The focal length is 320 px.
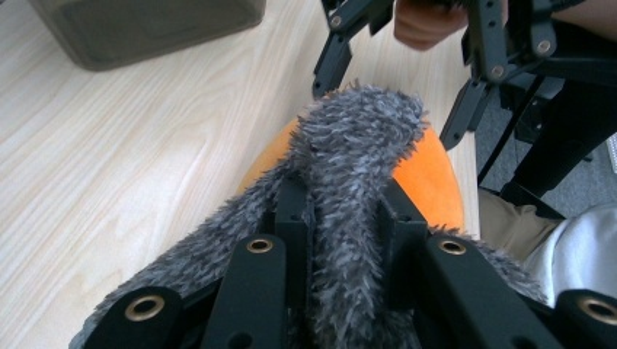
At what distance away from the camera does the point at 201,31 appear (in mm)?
311

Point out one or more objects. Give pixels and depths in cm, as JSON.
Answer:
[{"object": "grey fur", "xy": [357, 146], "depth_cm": 9.1}]

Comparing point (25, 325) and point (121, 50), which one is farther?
point (121, 50)

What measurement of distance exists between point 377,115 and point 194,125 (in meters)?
0.21

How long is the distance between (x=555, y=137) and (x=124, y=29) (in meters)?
0.53

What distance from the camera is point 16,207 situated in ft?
0.69

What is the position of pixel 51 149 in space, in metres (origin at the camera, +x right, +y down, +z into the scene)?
(-0.195, -0.020, 0.238)

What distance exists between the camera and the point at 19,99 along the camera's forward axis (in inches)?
10.16

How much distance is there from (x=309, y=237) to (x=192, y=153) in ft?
0.65

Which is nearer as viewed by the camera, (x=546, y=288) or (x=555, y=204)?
(x=546, y=288)

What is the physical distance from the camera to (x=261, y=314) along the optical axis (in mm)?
53

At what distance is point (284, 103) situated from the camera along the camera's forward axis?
0.29 m

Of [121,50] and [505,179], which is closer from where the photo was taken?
[121,50]

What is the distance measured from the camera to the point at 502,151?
3.945 ft

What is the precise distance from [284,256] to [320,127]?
4.4cm

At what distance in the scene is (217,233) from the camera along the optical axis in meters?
0.09

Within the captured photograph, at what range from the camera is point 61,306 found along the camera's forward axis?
0.18 metres

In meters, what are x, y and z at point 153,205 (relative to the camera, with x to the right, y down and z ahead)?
(-0.110, 0.022, 0.224)
